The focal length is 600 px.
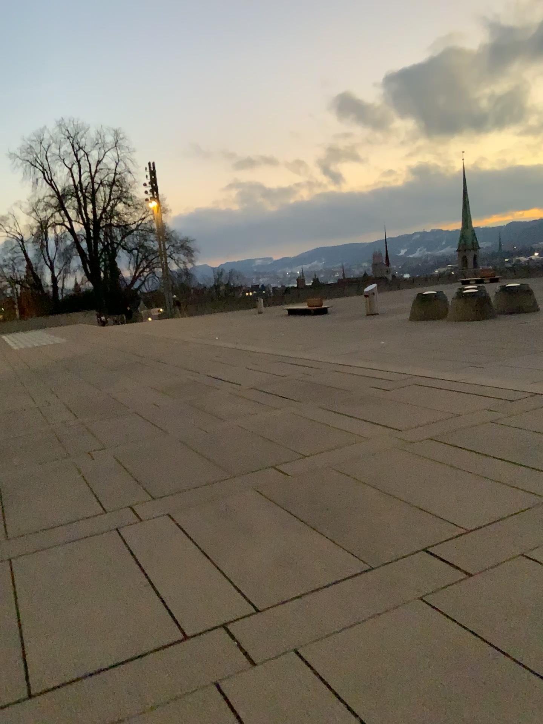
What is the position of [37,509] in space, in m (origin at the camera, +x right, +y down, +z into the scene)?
(-1.92, 1.27, 4.95)

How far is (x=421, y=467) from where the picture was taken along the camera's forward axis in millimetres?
4965

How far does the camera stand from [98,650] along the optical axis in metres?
2.97

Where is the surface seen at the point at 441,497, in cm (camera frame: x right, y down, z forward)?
(123, 103, 432)

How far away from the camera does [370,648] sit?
2.75 m

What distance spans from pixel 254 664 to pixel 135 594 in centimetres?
103

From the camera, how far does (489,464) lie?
4.78 meters

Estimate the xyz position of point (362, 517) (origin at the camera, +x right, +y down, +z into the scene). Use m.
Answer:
(0.64, 1.13, 4.17)

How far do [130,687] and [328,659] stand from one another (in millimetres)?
891

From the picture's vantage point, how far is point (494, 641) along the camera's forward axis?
8.82 feet

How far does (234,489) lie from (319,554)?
4.61ft

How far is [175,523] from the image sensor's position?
174 inches

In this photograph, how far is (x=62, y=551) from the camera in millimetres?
4129

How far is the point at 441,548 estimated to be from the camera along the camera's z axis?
11.8 feet

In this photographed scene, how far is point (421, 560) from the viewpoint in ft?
11.5
